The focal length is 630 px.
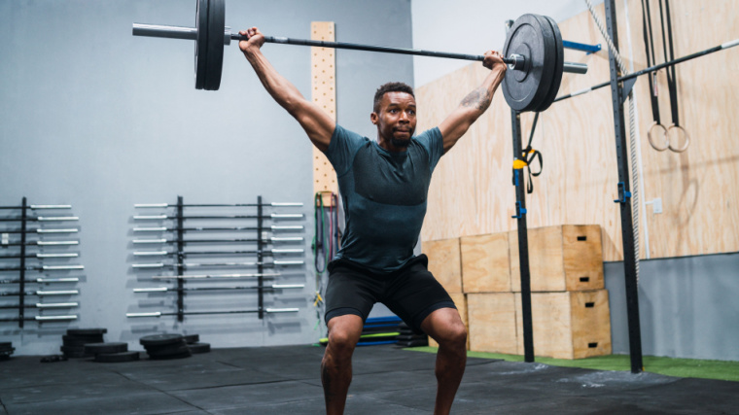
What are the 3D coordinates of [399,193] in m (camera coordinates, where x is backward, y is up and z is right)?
(-2.03, 0.04, 0.10)

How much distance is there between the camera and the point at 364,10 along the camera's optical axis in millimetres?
6551

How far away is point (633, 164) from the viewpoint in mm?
3582

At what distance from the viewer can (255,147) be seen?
19.9ft

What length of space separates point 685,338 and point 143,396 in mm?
3189

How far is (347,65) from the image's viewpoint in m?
6.44

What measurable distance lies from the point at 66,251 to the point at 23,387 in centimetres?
212

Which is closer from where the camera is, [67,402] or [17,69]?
[67,402]

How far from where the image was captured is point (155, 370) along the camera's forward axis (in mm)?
4250

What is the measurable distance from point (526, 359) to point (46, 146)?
445 cm

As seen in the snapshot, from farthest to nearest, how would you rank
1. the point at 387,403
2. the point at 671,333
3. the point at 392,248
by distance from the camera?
1. the point at 671,333
2. the point at 387,403
3. the point at 392,248

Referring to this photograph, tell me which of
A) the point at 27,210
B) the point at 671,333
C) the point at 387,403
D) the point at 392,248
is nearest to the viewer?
the point at 392,248

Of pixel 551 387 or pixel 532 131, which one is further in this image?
pixel 532 131

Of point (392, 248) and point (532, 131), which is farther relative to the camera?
point (532, 131)

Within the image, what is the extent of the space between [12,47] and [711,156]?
18.7 ft

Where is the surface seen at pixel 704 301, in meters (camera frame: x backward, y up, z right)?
(-3.78, -0.57, 2.02)

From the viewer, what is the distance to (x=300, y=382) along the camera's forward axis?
3.56 meters

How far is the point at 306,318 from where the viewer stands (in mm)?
5965

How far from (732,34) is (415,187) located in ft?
8.85

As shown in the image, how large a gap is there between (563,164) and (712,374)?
192 centimetres

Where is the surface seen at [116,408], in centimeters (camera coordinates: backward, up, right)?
(-288, -92, -116)

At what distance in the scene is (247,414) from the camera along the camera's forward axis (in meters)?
2.67

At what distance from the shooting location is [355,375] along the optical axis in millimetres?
3787
